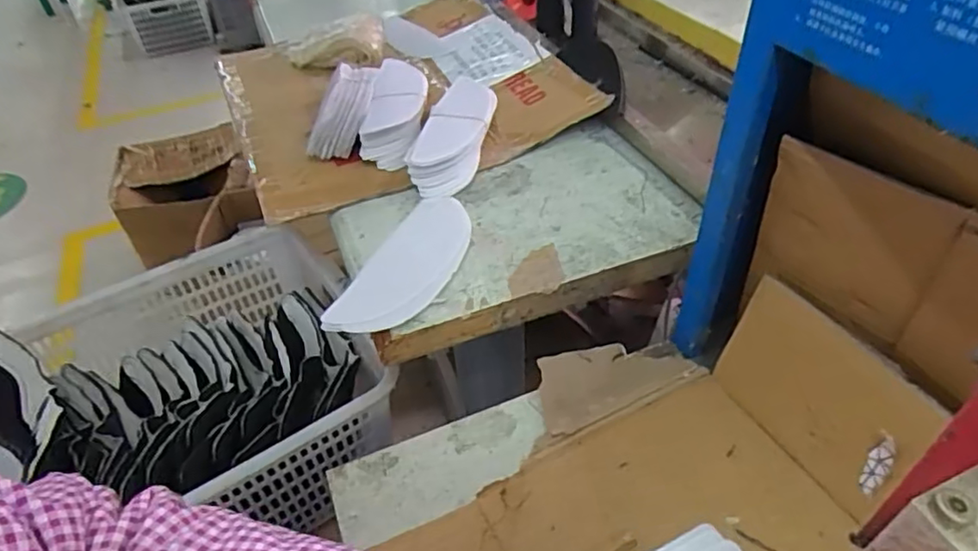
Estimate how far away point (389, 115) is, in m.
0.84
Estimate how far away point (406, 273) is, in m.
0.66
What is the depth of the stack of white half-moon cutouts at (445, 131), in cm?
82.9
